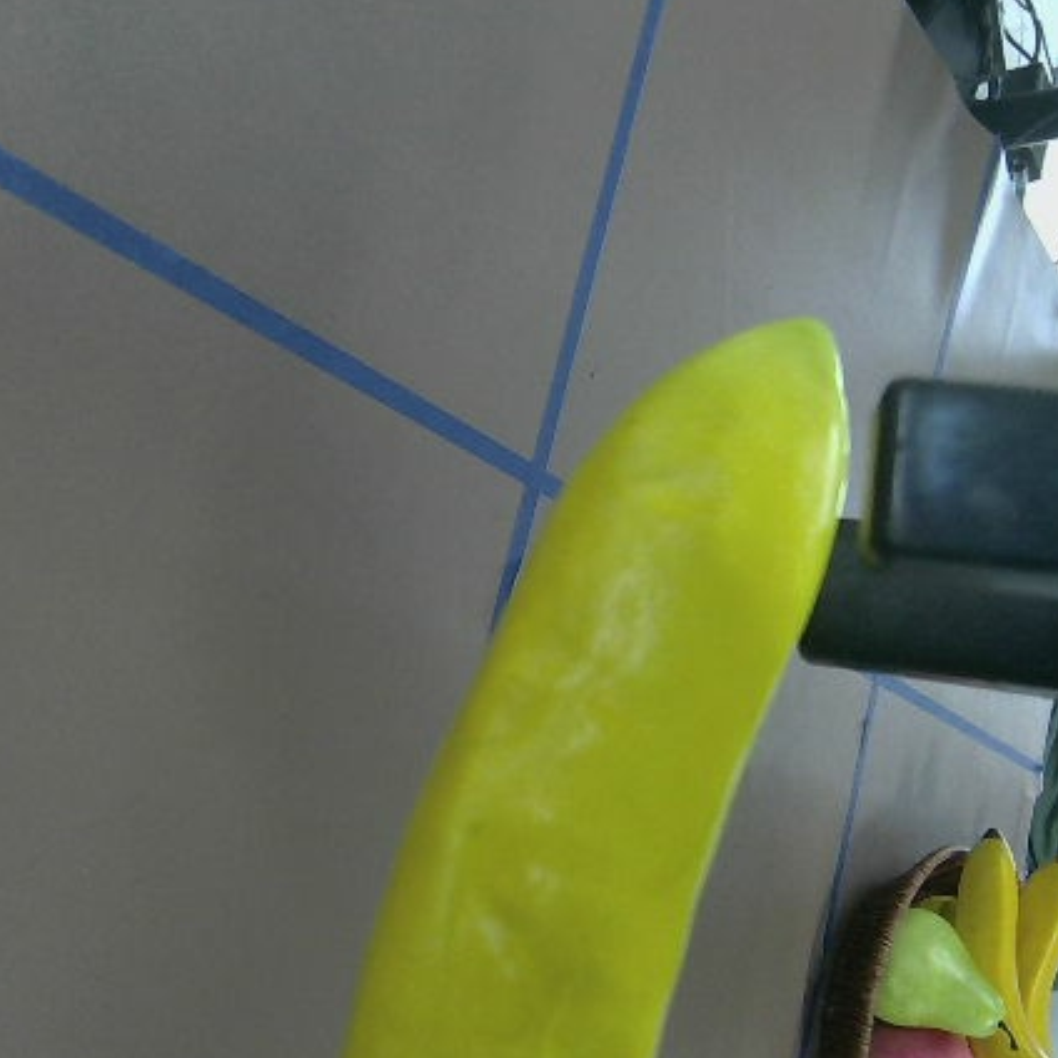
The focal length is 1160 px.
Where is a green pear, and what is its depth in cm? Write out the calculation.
Position in the image: (936, 986)
Opposite edges: (937, 1026), (953, 930)
Span in the image = √((953 - 937)² + (1026 - 930)²) = 97 px
Physical span ≈ 6.1 cm
Distance = focal length · physical span / span in the image = 1160 · 6.1 / 97 = 72.9 cm
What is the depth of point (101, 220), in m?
0.346
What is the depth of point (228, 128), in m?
0.376
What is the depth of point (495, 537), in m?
0.487
